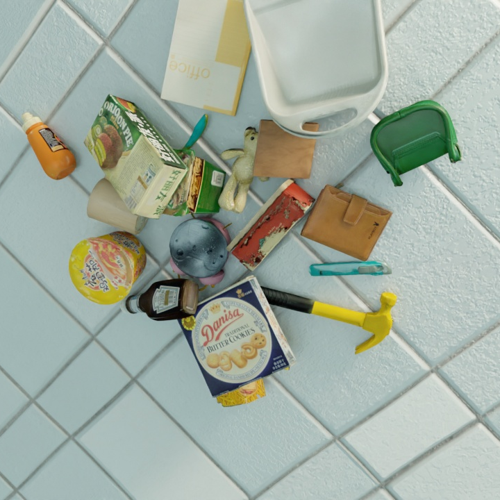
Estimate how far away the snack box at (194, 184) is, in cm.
116.0
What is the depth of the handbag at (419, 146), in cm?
105.6
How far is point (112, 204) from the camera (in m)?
1.21
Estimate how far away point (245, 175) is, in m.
1.11
